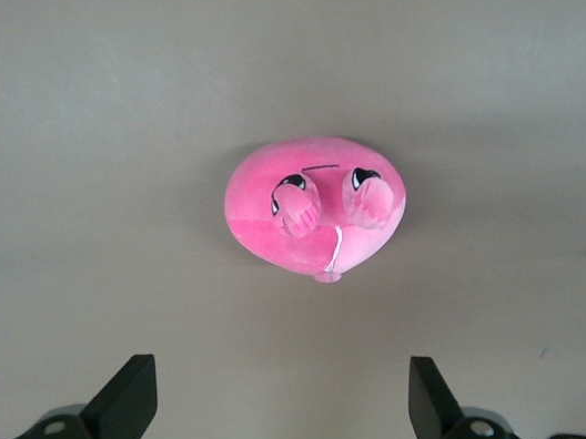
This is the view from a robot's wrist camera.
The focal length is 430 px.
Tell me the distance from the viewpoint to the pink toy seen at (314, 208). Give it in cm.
34.3 cm
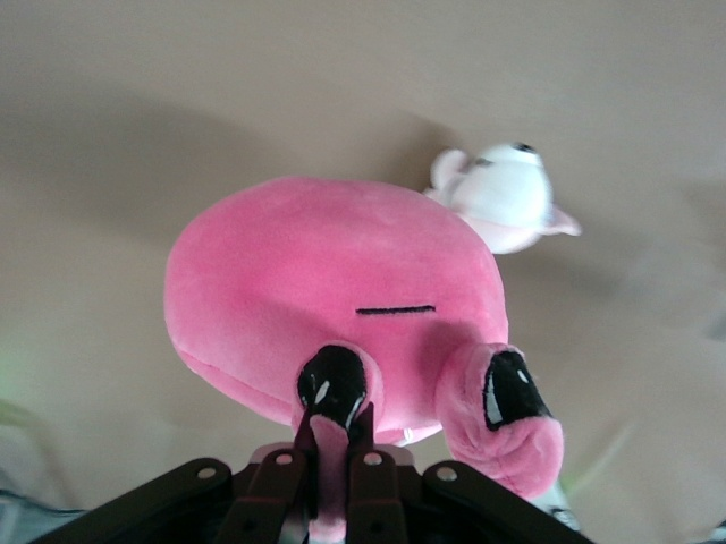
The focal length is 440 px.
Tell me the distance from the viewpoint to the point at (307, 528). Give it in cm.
12.1 cm
